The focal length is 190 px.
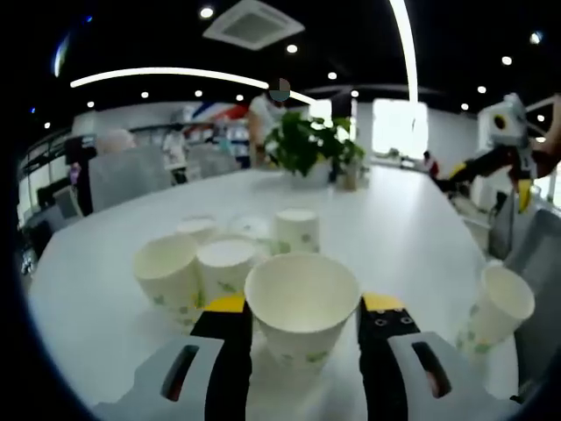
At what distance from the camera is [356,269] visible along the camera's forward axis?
0.824 feet

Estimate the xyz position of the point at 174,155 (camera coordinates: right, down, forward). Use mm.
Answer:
(-2555, -1222, 3037)

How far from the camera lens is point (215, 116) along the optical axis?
442.6cm

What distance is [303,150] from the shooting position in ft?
2.04

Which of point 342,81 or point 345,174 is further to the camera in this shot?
point 342,81

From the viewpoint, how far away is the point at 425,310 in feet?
0.54

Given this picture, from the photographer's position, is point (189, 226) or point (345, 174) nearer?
point (189, 226)

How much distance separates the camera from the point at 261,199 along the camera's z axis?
1.869 feet

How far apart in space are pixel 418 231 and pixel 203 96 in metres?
5.74

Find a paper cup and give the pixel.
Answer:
(302,307)

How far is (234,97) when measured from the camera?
15.402 ft

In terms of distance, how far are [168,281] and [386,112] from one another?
5.66 m

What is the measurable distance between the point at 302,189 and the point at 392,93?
5314 millimetres

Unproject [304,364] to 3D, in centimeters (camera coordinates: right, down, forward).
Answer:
(0.3, 10.3, 10.0)

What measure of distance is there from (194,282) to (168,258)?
0.109 ft

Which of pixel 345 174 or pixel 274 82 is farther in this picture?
pixel 274 82

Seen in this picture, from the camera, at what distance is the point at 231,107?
4.75 meters

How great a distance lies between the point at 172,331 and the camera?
132 millimetres
